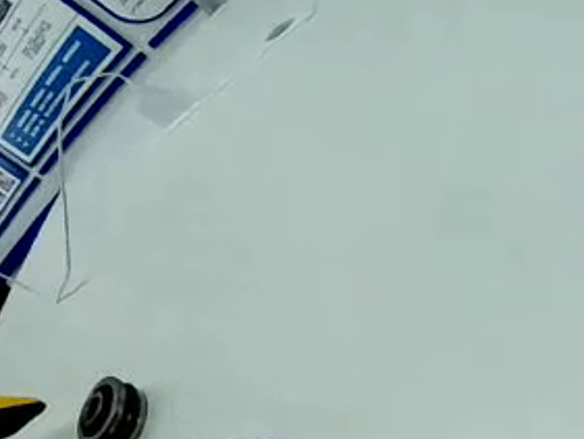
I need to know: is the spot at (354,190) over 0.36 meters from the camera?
No.
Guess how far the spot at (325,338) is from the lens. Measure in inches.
~6.3 inches.
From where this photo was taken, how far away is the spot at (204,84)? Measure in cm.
~54.8 centimeters.
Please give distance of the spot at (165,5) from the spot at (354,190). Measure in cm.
~215.2 centimeters.
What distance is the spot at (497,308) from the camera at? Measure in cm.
~12.1 centimeters.
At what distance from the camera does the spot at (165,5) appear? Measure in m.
~1.964 meters.
